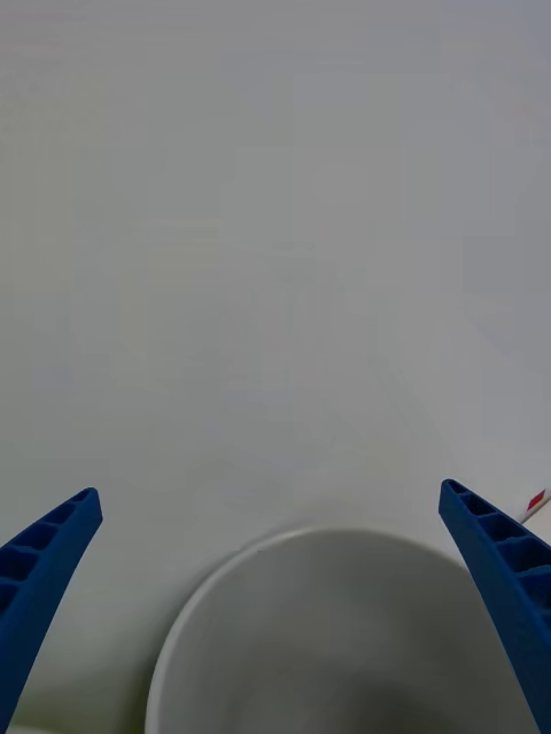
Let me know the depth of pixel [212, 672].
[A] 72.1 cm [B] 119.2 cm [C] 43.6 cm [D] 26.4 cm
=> D
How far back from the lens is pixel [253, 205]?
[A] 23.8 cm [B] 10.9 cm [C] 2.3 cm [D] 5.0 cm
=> A
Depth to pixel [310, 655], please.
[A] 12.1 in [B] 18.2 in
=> A
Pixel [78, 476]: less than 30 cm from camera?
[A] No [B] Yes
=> B
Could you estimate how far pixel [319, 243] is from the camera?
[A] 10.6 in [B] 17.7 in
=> A
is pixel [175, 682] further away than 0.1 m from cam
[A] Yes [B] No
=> A
